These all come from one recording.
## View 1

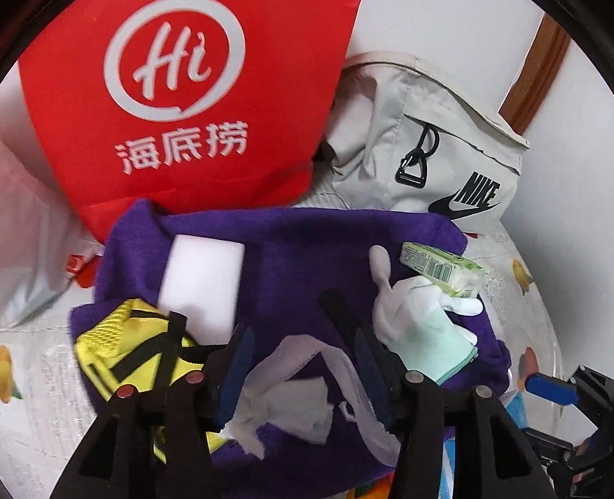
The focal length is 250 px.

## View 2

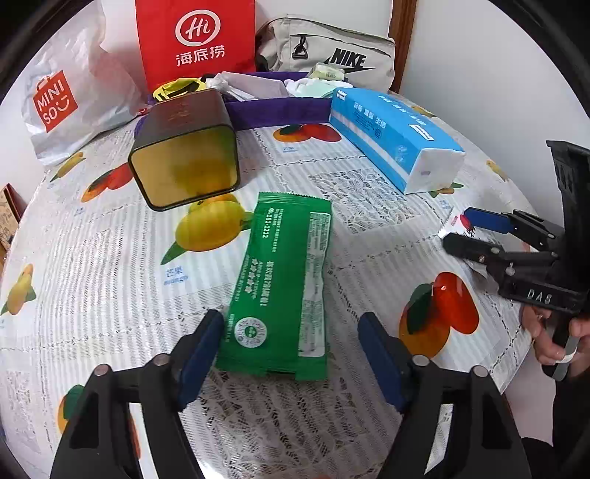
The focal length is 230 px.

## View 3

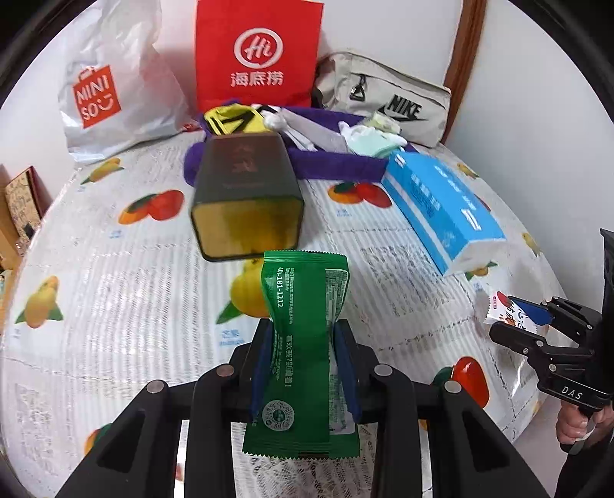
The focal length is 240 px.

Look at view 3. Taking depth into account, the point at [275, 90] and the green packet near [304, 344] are 0.449 meters apart.
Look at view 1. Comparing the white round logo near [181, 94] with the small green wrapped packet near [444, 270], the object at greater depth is the small green wrapped packet.
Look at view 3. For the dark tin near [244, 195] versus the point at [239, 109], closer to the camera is the dark tin near [244, 195].
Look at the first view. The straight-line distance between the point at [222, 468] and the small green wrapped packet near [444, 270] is 0.224 meters.
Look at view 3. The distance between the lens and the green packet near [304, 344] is 0.113 meters.
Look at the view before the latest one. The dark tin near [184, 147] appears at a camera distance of 0.131 meters.
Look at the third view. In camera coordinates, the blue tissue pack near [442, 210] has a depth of 0.198 meters.
